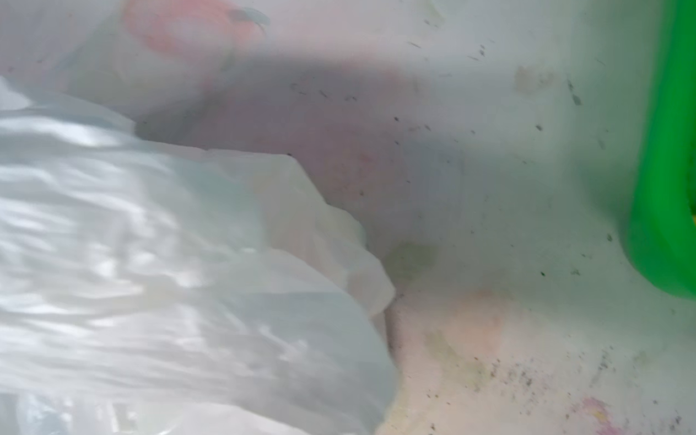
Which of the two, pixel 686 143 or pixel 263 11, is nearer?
pixel 686 143

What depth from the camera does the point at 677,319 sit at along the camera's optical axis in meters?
0.255

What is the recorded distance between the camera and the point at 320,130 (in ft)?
1.115

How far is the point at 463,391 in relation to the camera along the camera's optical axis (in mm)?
257

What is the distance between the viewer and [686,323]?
0.831 ft

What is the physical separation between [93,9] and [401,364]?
495 millimetres

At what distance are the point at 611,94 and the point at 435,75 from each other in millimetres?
128

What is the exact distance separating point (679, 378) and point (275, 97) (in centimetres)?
36.0

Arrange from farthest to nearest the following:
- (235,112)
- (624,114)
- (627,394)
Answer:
1. (235,112)
2. (624,114)
3. (627,394)

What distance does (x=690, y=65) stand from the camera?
0.676 feet

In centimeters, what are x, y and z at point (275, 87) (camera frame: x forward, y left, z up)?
(36.3, 6.9, 11.1)

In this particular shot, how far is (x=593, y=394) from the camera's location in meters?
0.247

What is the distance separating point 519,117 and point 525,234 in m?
0.088

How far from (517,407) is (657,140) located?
166 millimetres

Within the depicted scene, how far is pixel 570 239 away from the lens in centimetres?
28.0

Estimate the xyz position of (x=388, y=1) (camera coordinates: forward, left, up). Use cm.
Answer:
(37.0, -3.4, 17.9)

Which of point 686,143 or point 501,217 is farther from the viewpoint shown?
point 501,217

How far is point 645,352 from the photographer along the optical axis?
251mm

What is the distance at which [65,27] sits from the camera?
438mm

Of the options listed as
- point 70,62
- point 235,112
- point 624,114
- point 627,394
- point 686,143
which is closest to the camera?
point 686,143

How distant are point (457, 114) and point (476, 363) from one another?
18.3 centimetres

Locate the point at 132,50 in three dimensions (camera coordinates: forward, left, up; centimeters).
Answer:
(40.9, 23.5, 16.6)

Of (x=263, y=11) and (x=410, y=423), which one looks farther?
(x=263, y=11)
